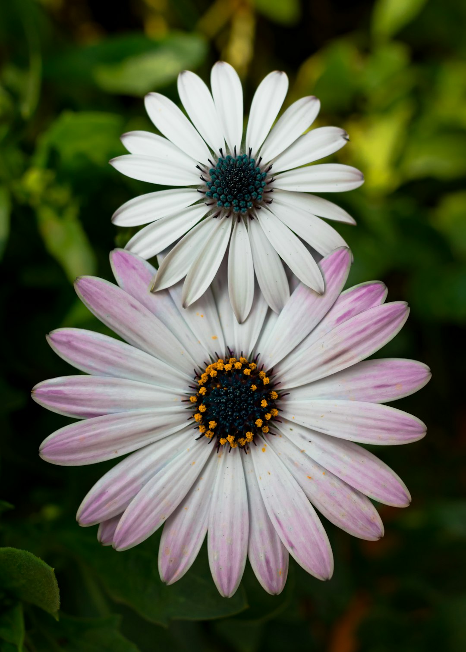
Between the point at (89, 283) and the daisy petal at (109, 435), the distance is twenty-five millimetres.
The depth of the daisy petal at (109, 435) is one hundred forty-four millimetres.
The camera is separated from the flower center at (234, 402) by one hundred fifty-two millimetres.
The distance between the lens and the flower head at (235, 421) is one hundred fifty-one millimetres.
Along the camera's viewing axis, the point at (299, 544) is one hundred forty-one millimetres out.
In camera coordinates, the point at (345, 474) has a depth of one hundred forty-three millimetres.
